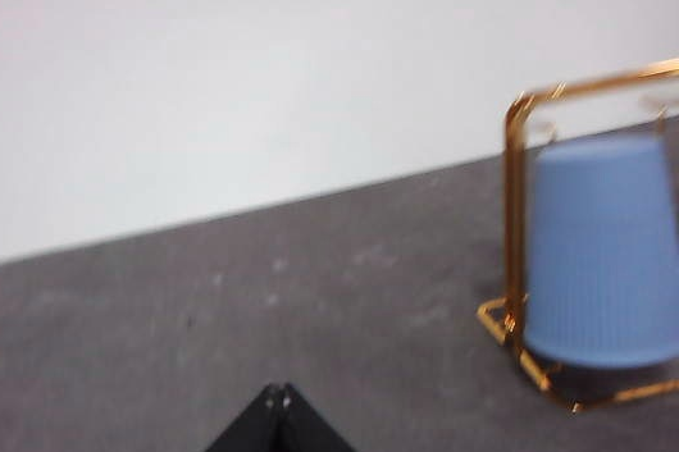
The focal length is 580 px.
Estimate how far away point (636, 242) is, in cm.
28.1
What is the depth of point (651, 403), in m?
0.333
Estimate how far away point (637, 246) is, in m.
0.281
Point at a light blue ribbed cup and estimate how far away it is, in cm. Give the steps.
Pixel: (604, 254)
Endpoints: (601, 137), (601, 368)
Size in pixels = 368 − 137 = 231 px
Actual size ≈ 11.6 cm
Distance = focal length × actual size / size in pixels = 580 × 11.6 / 231 = 29.1 cm
